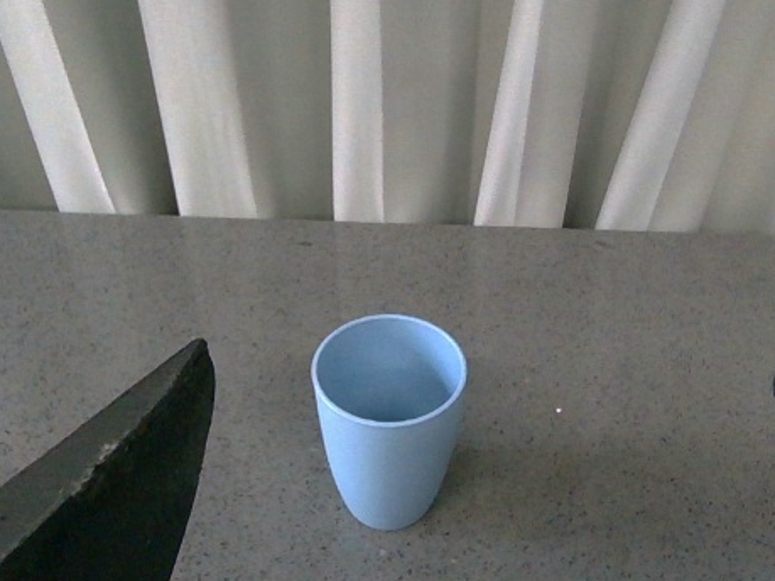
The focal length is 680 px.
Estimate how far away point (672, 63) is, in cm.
54.7
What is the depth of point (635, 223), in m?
0.648
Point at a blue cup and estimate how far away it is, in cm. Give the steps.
Position in the image: (389, 372)
Opposite edges: (390, 314), (390, 529)
Size in pixels = 529 − 314 = 215 px
Physical size ≈ 11.8 cm
Distance = focal length × physical size / size in pixels = 680 × 11.8 / 215 = 37.3 cm
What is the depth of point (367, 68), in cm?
55.5
